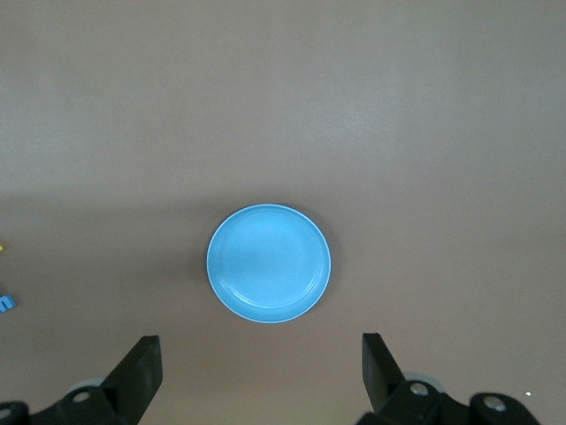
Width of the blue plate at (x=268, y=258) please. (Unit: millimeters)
about 195 millimeters
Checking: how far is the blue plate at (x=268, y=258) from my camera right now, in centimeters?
about 56.1 centimeters
